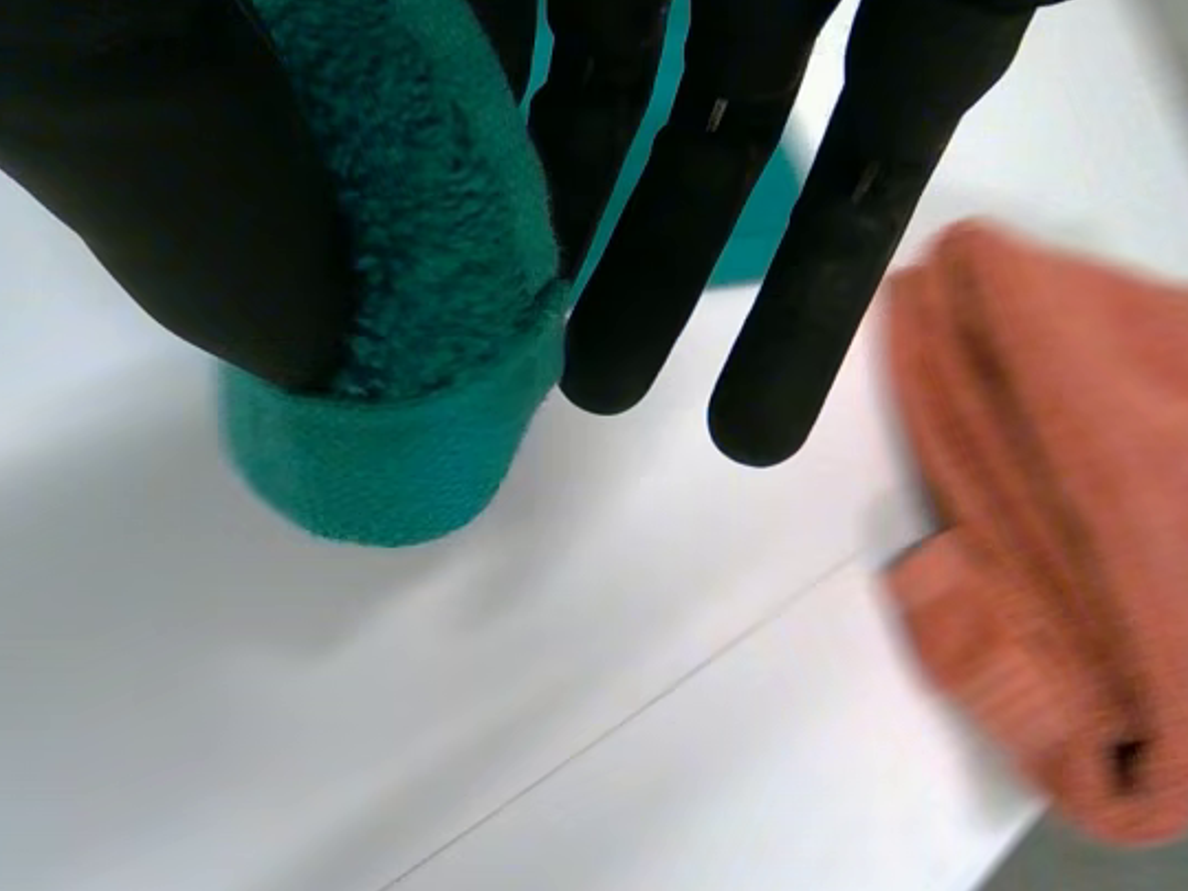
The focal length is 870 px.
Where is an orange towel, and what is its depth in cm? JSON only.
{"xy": [1050, 533], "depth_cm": 30.2}
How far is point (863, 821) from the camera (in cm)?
28.4
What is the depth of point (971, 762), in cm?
30.9
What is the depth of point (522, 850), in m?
0.23
